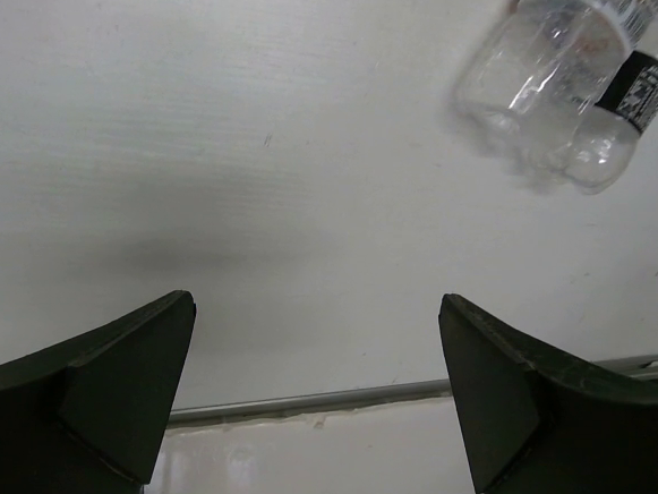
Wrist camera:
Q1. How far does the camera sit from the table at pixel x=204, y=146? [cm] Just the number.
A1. 26.1

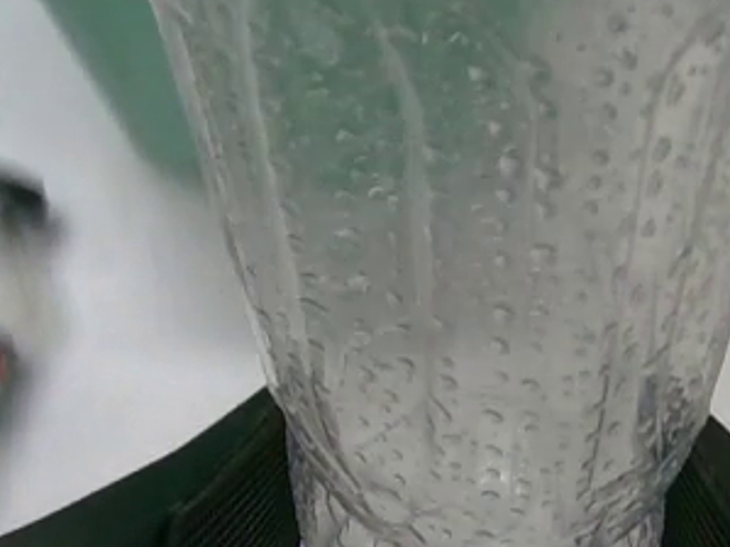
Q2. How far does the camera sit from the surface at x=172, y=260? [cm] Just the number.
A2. 48.5

